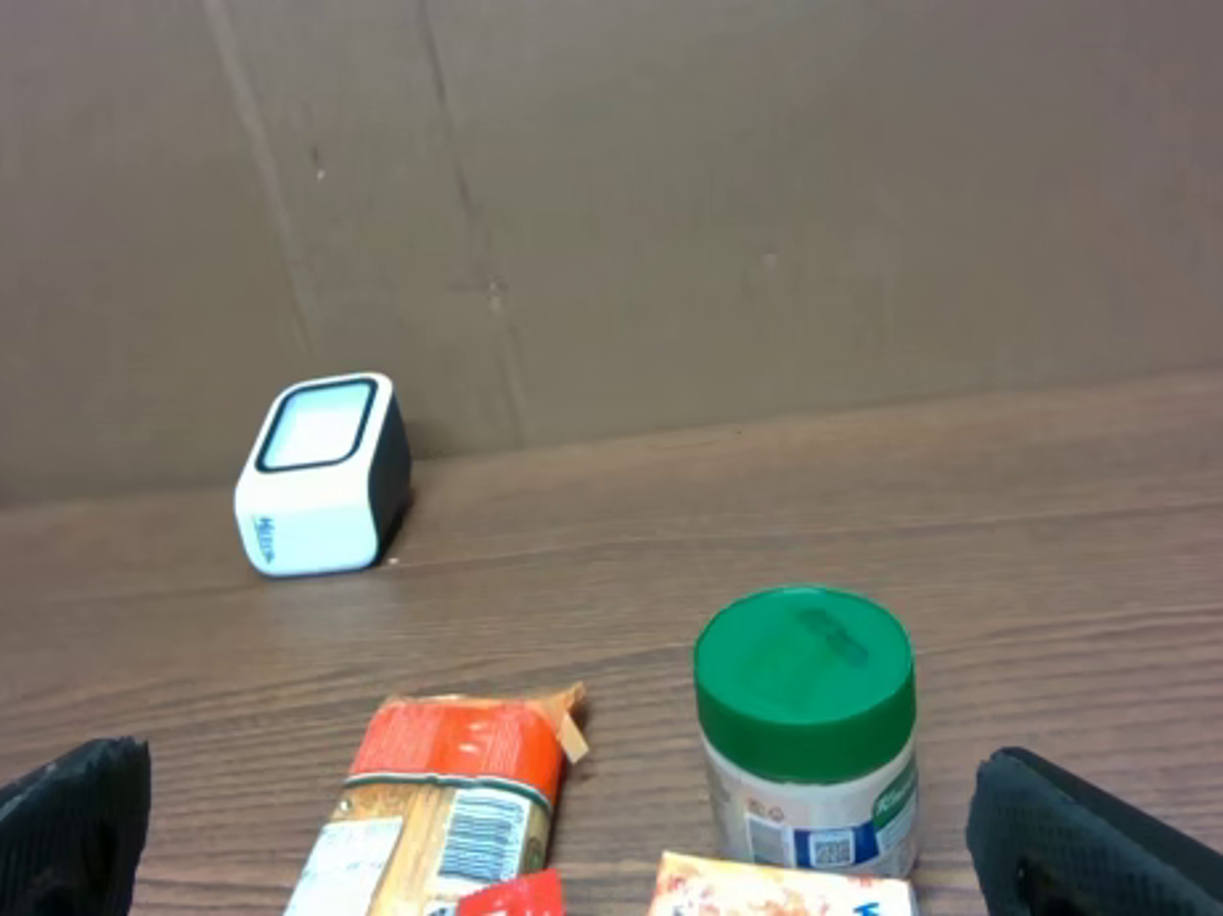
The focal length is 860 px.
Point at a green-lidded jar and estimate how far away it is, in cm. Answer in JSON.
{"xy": [803, 652], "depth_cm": 26.1}
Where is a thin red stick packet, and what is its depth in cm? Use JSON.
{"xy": [498, 909], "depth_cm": 25.8}
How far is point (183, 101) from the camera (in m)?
0.587
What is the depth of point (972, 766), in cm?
31.2
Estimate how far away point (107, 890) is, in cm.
8.7
